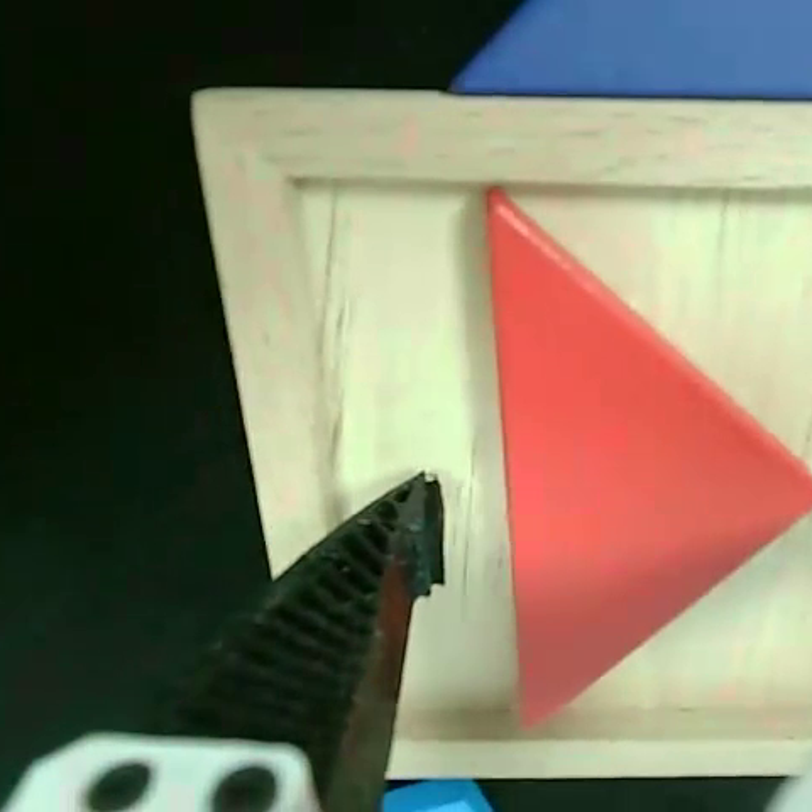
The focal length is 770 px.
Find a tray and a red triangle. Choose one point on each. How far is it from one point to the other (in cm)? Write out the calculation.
Tray: at (249, 339), depth ≈ 11.2 cm
Red triangle: at (604, 459), depth ≈ 12.5 cm
Difference in the image plane ≈ 5.6 cm
Depth difference = 12.5 - 11.2 = 1.3 cm
Straight-line distance = sqrt(difference in the image plane^2 + depth difference^2) = sqrt(5.6^2 + 1.3^2) = 5.7 cm
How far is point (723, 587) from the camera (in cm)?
14.4
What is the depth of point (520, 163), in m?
0.103
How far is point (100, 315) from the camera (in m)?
0.115
